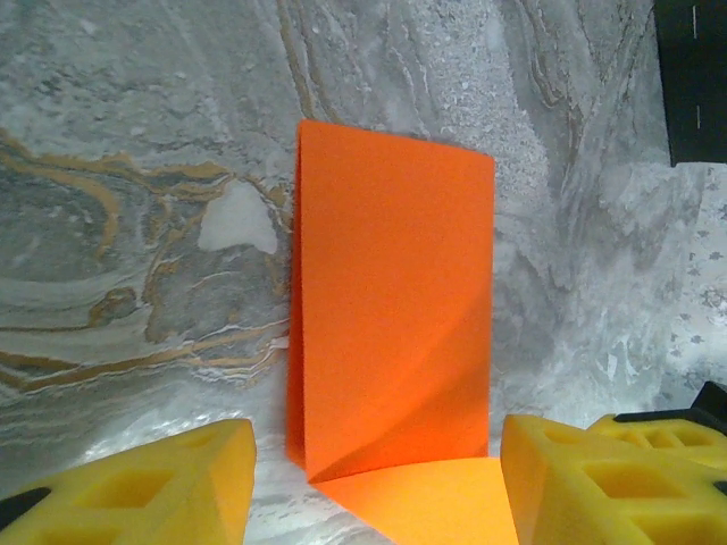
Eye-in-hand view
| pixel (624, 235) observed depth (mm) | 329 |
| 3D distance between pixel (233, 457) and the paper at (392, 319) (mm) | 80 |
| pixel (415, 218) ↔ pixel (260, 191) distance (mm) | 59 |
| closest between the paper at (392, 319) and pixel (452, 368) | paper at (392, 319) |
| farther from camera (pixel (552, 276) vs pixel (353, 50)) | pixel (552, 276) |
